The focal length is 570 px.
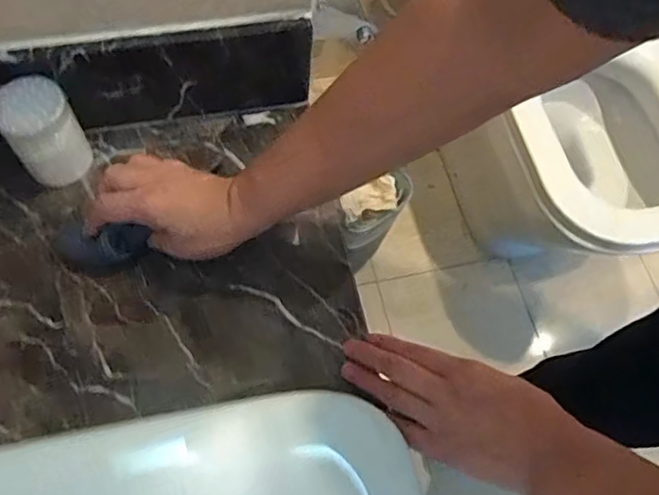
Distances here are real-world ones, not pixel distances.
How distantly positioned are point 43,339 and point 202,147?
223mm

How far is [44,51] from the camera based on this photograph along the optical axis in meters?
0.46

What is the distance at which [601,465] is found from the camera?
345 millimetres

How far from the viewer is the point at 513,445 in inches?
14.88

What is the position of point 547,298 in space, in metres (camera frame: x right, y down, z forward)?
(0.464, 0.108, 1.244)

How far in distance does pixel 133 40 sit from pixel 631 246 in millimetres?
732

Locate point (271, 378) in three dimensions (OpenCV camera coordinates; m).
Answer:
(-0.047, 0.106, 0.462)

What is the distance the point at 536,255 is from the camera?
126.3cm

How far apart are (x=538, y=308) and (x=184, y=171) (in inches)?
38.04

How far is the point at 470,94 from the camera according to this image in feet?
1.10

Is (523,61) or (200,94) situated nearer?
(523,61)

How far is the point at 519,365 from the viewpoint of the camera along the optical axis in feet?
3.91

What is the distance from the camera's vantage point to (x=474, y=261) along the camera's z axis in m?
1.26

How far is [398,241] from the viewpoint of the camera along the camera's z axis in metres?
1.24

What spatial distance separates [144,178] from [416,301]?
84.7cm

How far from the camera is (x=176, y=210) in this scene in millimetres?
437

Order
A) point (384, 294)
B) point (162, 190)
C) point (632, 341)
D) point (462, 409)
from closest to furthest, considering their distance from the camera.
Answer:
point (462, 409), point (162, 190), point (632, 341), point (384, 294)

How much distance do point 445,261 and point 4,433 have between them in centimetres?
96.7

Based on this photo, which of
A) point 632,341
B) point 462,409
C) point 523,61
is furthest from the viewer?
point 632,341

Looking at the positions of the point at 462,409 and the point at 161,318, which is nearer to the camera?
the point at 462,409

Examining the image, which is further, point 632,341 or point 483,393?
point 632,341

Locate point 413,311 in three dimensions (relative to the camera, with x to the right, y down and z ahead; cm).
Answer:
(17.6, 13.4, 121.5)

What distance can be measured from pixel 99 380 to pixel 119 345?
0.03 meters
